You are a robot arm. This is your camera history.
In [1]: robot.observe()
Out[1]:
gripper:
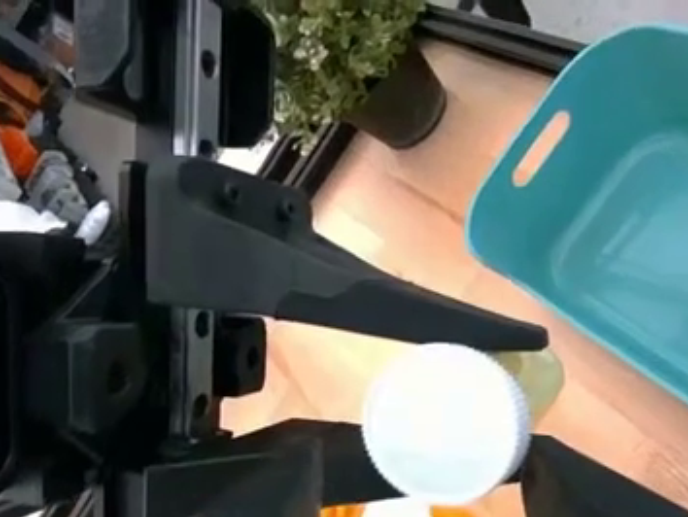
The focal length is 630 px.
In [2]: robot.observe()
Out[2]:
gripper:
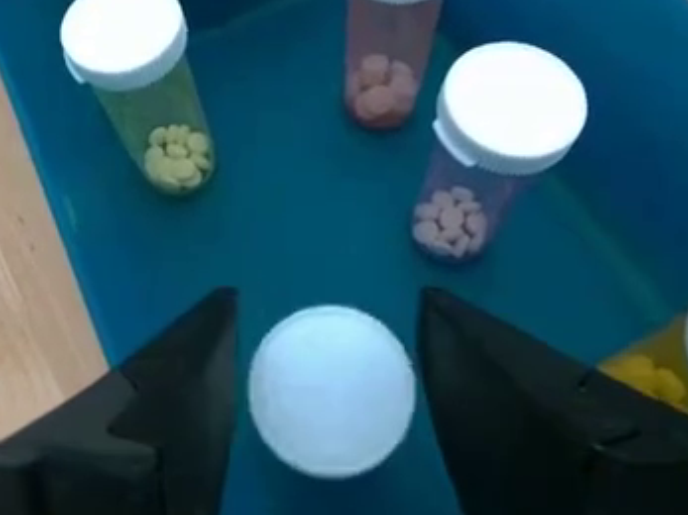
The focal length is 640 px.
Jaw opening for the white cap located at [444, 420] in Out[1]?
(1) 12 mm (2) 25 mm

(2) 25 mm

